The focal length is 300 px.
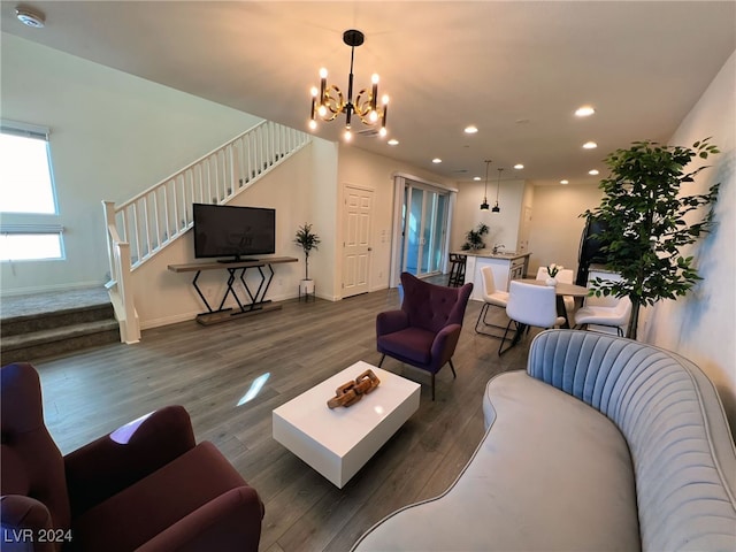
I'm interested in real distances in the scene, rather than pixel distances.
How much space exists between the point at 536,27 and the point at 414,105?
1.55 meters

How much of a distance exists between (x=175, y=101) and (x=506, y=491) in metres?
6.43

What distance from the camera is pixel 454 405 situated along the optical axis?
2535 millimetres

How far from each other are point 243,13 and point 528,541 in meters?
3.14

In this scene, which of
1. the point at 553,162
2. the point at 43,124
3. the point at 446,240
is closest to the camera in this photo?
the point at 43,124

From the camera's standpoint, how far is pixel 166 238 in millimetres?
4168

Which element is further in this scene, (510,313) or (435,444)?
(510,313)

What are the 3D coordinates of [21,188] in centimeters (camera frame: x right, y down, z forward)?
(-430, -109, 377)

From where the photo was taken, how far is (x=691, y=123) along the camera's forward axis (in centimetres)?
310

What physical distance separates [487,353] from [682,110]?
3.30m

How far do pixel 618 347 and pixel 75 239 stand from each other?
611cm

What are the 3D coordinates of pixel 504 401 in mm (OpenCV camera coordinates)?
(803, 742, 1789)

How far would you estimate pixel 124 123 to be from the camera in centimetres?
449

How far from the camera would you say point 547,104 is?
3182mm

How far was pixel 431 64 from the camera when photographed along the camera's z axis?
99.3 inches

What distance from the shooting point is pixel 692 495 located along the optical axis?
36.3 inches

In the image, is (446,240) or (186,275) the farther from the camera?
(446,240)

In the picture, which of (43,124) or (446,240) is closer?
(43,124)

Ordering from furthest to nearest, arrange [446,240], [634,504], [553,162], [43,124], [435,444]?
[446,240]
[553,162]
[43,124]
[435,444]
[634,504]

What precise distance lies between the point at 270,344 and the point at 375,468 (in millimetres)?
2110

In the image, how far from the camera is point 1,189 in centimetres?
366

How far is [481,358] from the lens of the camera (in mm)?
3436

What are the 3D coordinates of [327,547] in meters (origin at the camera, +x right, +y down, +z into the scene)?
(-0.19, 1.26, 1.40)
